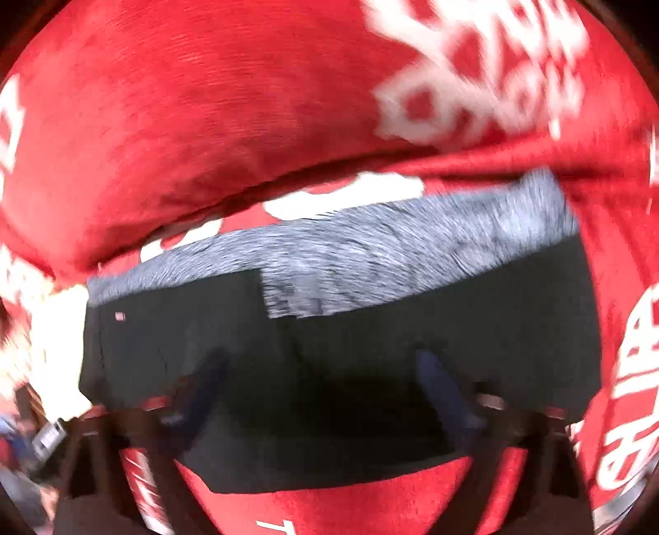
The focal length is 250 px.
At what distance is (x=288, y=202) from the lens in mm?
189

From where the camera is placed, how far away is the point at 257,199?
196mm

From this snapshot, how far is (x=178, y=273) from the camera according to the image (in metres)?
0.19

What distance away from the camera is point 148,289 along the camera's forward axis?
0.20m

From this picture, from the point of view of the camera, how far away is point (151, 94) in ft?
0.25

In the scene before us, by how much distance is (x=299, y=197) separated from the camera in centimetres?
18.7

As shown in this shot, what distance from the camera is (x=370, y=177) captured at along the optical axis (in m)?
0.17
